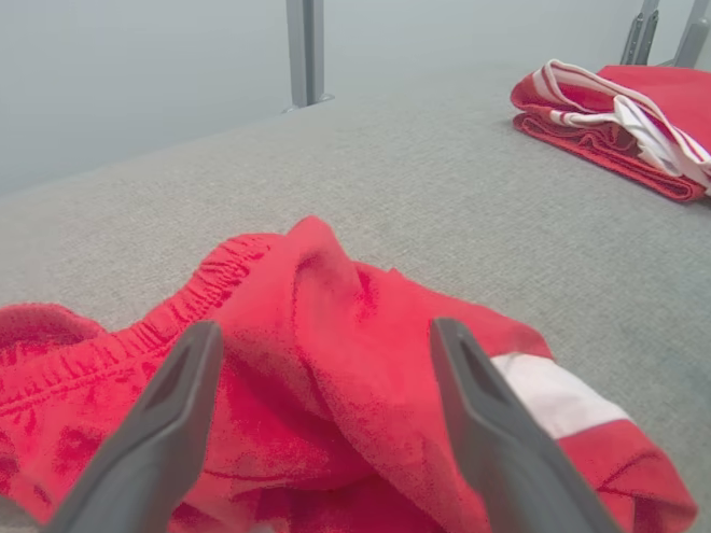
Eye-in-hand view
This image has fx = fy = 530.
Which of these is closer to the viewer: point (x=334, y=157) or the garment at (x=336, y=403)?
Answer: the garment at (x=336, y=403)
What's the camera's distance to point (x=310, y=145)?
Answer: 0.40 m
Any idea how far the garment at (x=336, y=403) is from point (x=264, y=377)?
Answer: 0.02 m
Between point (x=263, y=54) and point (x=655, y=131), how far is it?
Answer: 0.54 m
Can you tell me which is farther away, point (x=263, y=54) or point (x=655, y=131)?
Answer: point (x=263, y=54)
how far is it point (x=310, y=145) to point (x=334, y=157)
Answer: 0.03 m
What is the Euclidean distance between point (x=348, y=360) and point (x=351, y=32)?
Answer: 0.79 m
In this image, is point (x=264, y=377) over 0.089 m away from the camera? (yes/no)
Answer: yes
